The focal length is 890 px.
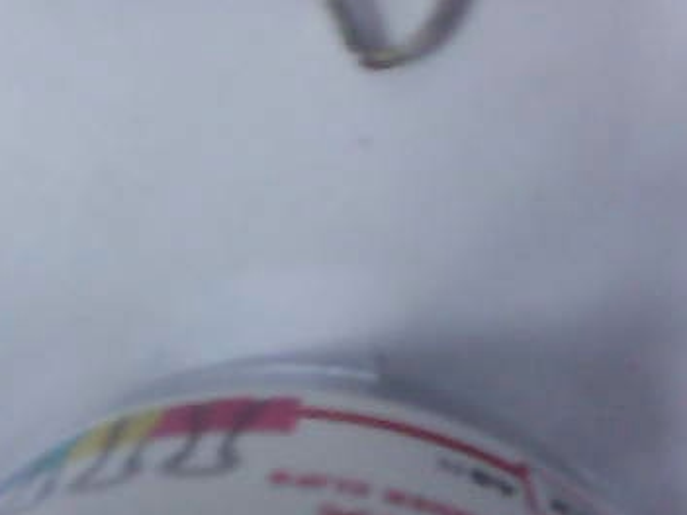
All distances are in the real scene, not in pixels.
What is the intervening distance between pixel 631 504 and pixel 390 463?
0.035 meters

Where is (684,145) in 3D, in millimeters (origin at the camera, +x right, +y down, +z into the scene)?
(34, -11, 92)

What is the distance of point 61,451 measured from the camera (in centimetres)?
9.5

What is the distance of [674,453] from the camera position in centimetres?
9.9

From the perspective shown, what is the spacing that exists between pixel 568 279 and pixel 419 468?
28 millimetres

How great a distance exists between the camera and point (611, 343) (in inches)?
3.83

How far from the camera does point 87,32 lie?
0.313 feet

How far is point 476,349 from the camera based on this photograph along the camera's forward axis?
0.324ft

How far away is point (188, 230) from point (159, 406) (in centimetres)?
2.0

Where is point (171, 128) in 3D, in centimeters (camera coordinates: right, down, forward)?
(-1.9, -1.4, 9.7)

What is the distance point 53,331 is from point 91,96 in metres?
0.028

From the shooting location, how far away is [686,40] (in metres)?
0.090

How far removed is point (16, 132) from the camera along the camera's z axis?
0.099 metres

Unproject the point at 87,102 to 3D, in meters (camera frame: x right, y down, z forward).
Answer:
(-0.028, -0.017, 0.097)

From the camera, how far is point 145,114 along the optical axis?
0.097 m

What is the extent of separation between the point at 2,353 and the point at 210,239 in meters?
0.030

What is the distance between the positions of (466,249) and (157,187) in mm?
35

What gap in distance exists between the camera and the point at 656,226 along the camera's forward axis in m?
0.094
